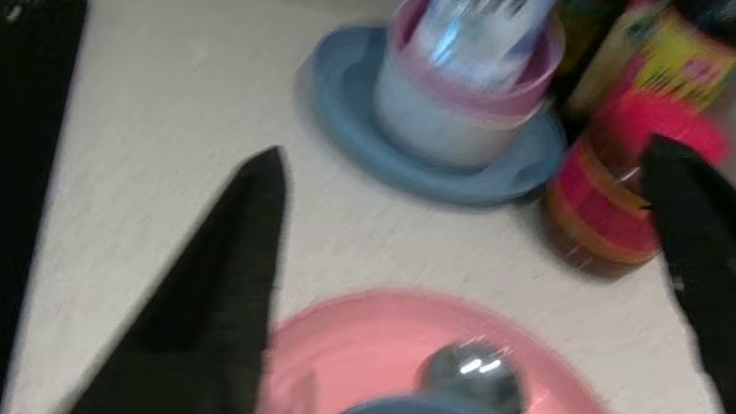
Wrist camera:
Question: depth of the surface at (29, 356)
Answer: 10.7 inches.

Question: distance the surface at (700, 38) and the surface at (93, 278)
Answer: 15.1 inches.

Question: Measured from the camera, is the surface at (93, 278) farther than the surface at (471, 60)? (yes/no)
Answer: No.

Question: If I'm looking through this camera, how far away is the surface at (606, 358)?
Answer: 14.3 inches.

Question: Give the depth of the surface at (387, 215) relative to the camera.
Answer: 15.6 inches.

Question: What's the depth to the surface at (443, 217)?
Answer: 16.2 inches.

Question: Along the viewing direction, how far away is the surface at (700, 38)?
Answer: 14.9 inches.

